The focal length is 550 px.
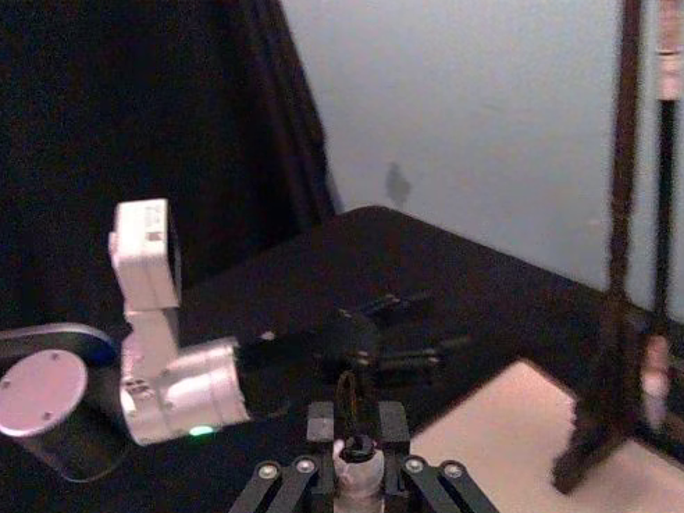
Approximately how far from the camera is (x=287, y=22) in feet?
2.803

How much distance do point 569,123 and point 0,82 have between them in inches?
26.68

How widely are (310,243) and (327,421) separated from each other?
67.2 cm

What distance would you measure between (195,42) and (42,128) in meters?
0.255

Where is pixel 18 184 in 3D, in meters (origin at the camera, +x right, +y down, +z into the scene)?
(-0.436, -0.097, 0.722)

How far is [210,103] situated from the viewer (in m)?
0.854

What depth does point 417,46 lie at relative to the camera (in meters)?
0.636

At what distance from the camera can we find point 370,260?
730mm

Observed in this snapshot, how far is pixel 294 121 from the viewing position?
0.915 m

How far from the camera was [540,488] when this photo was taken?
391 mm

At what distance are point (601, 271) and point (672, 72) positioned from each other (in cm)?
35.4

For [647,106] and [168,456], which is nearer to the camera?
[647,106]

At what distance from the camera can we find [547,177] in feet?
1.856

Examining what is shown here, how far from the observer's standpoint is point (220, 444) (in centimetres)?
49.6

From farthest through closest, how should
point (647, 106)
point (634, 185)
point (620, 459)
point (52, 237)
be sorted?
point (52, 237) > point (647, 106) > point (620, 459) > point (634, 185)

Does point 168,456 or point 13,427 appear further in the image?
point 168,456

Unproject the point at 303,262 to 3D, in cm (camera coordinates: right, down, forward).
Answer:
(-5.4, 0.8, 77.4)

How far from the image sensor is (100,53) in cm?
74.2

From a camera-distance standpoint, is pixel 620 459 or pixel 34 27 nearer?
pixel 620 459

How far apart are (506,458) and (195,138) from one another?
0.655m

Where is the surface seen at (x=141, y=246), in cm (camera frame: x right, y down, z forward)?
(-8.9, -0.4, 24.0)

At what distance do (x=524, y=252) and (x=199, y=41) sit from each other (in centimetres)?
56.6

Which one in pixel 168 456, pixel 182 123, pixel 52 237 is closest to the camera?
pixel 168 456
